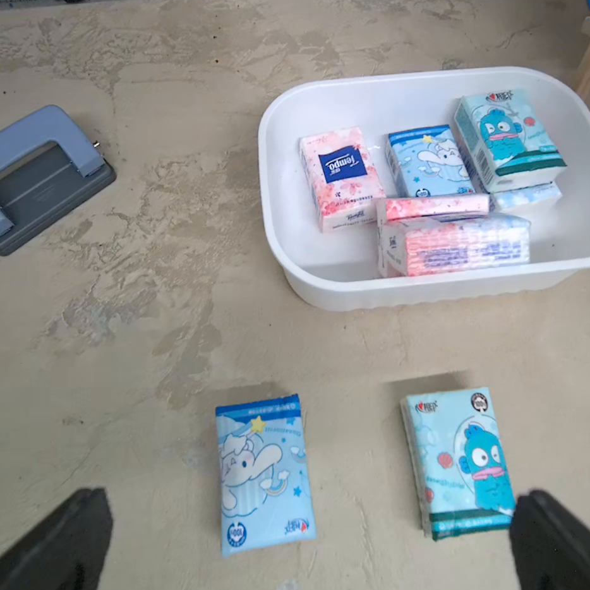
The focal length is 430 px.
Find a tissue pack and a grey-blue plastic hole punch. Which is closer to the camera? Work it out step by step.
Tissue pack: pixel (259, 429), depth ~ 24.6 cm
Grey-blue plastic hole punch: pixel (15, 206), depth ~ 32.6 cm
Comparison: 24.6 < 32.6
Closer: tissue pack
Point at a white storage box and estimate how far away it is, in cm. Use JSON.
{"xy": [583, 232], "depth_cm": 31.1}
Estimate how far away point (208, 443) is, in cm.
26.8
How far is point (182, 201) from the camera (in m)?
0.346
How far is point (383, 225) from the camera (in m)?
0.294
